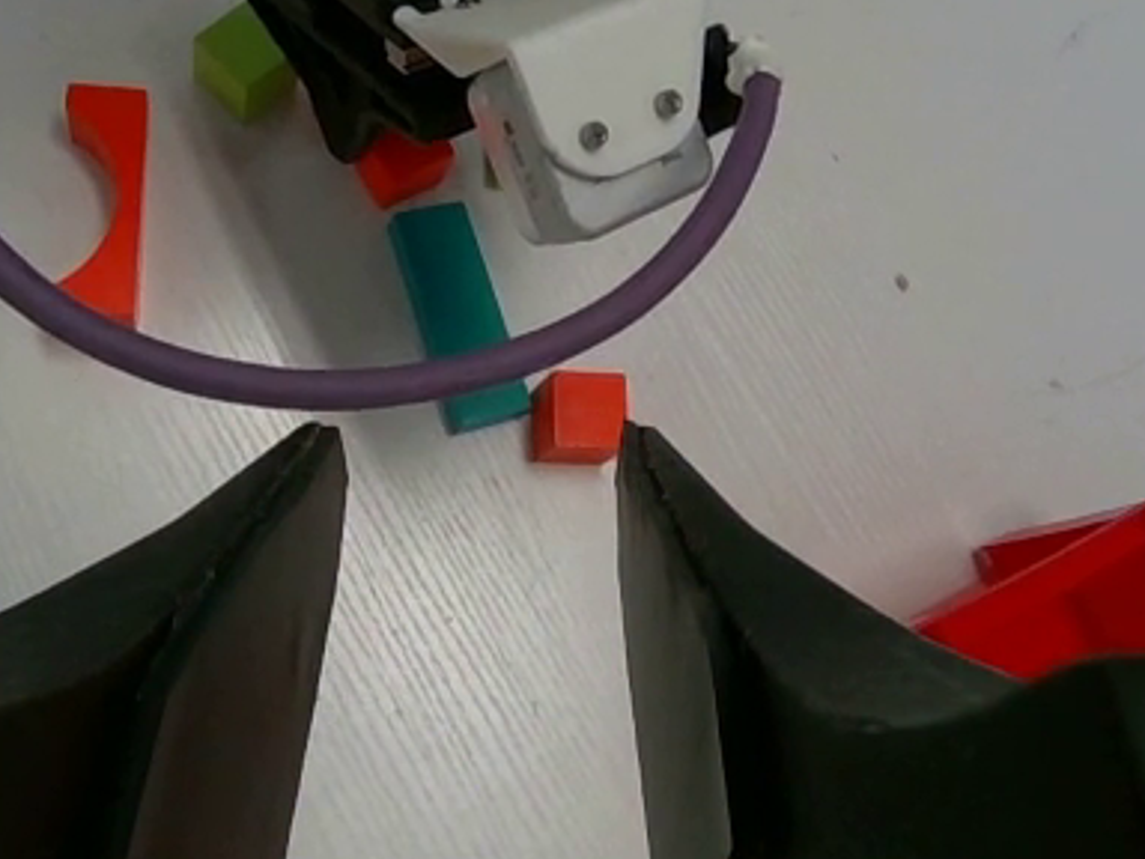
The estimated width of the small red cube @ x=576, y=404 is 2.9cm.
In camera coordinates, the small green wooden cube @ x=245, y=70 has a depth of 37.6cm.
The small red cube @ x=576, y=404 sits 37.0cm from the camera.
The Euclidean distance from the small green wooden cube @ x=245, y=70 to the small red cube @ x=576, y=404 measures 15.1cm.
